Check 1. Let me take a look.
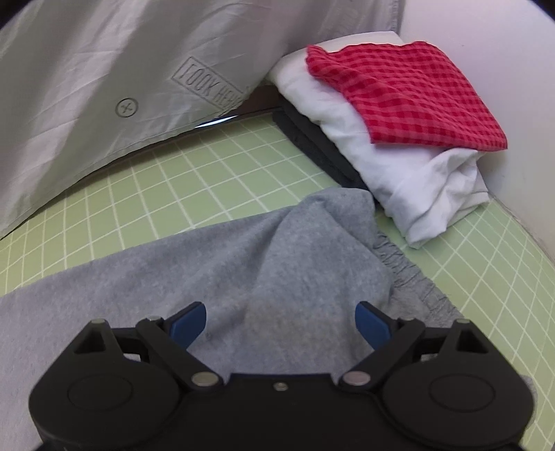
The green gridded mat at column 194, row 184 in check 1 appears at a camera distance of 30.0 centimetres.
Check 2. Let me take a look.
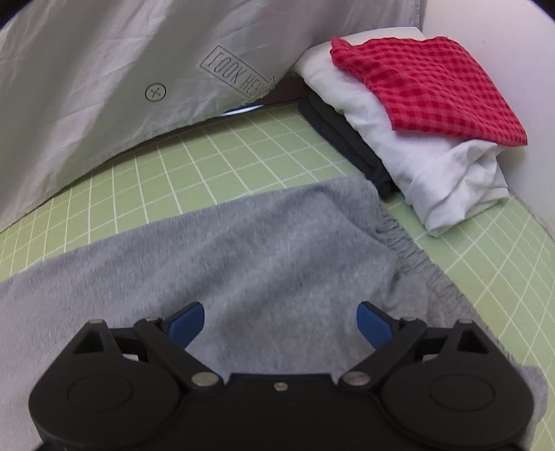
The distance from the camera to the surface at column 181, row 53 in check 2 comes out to 24.7 centimetres.
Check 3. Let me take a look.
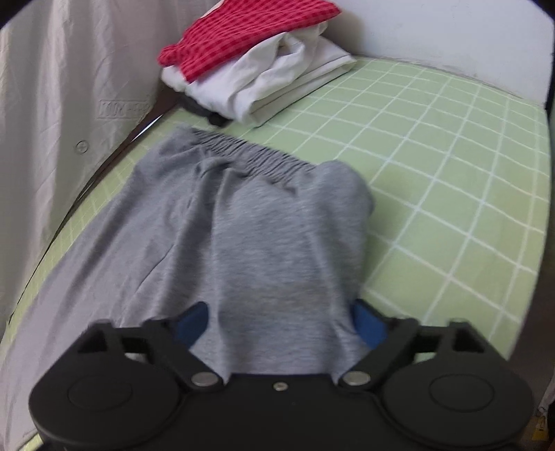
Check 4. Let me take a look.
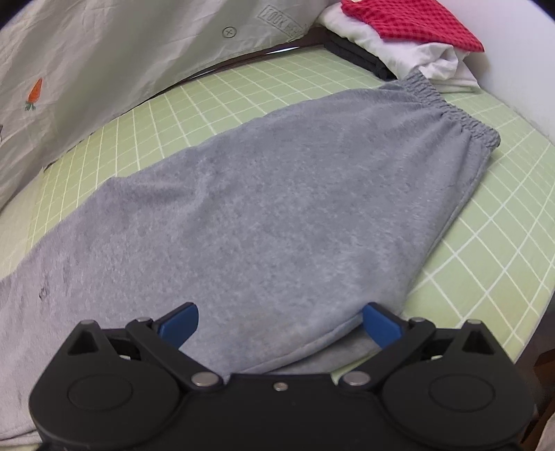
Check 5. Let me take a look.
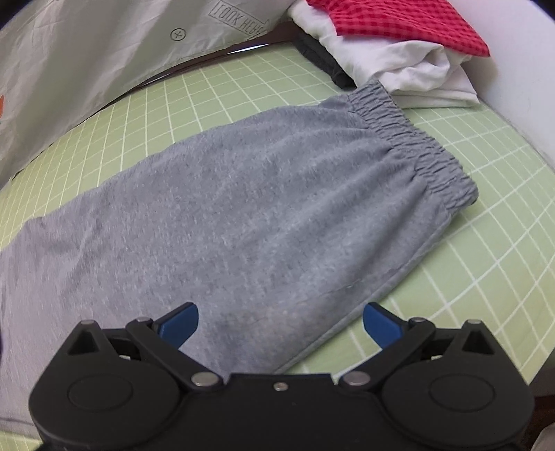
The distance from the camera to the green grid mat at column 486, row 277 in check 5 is 17.3 centimetres.
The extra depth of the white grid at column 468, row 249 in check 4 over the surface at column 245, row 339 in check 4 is 2.7 centimetres.
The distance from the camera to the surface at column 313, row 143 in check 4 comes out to 27.1 centimetres.
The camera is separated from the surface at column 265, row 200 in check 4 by 23.9 centimetres.
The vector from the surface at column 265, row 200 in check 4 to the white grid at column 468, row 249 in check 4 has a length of 19.9 centimetres.
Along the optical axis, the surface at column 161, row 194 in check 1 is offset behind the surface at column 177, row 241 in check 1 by 5.4 centimetres.
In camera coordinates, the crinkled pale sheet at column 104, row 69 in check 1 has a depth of 19.9 centimetres.
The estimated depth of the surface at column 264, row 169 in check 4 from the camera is 26.1 centimetres.
